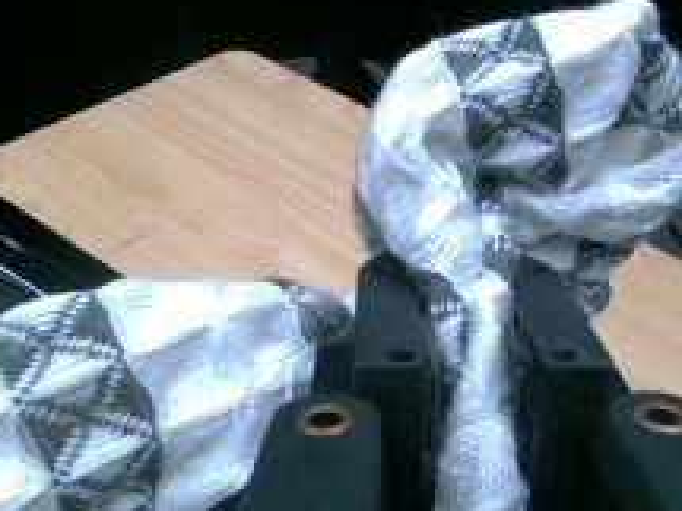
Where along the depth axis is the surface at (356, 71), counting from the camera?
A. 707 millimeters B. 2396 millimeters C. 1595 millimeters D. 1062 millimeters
C.
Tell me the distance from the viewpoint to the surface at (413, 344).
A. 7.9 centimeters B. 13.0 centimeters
A.
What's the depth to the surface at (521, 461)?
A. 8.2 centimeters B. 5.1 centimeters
A.
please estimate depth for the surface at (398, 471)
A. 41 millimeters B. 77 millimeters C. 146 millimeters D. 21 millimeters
B.
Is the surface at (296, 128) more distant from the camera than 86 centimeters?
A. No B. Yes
A.
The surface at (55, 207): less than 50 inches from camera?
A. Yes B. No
A.
